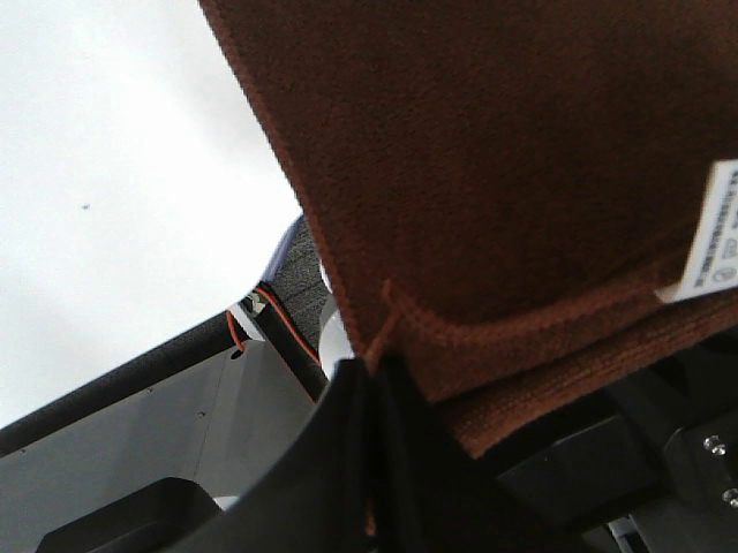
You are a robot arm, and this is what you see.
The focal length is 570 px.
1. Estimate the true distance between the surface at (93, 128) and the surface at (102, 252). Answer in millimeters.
54 millimeters
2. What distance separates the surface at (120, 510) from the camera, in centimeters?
28 centimeters
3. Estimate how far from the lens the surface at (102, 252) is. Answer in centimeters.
25 centimeters
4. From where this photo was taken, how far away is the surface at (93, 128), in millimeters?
224 millimeters
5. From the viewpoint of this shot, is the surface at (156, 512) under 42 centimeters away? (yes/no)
Yes
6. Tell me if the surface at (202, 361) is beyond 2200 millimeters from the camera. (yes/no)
No
